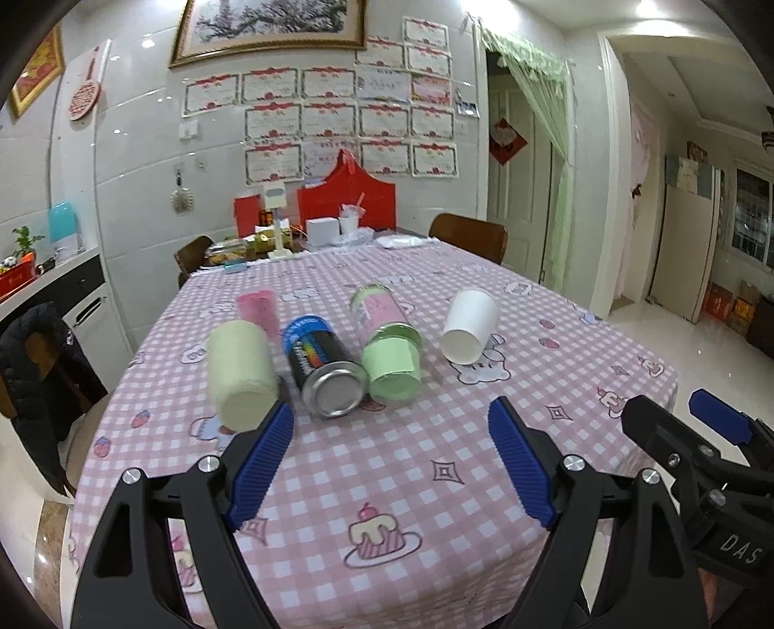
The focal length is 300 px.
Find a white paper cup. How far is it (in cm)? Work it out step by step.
Position in the image: (474, 311)
Edge pixels: (446, 319), (492, 333)
Size in pixels = sqrt((492 - 446)**2 + (333 - 319)**2) = 48 px
Real size ~ 6.0 cm
Depth = focal length * real size / size in pixels = 300 * 6.0 / 48 = 37.5 cm
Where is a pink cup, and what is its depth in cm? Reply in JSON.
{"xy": [256, 308], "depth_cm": 37.8}
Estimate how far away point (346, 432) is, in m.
0.262
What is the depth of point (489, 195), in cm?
233.8
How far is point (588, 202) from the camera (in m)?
1.762
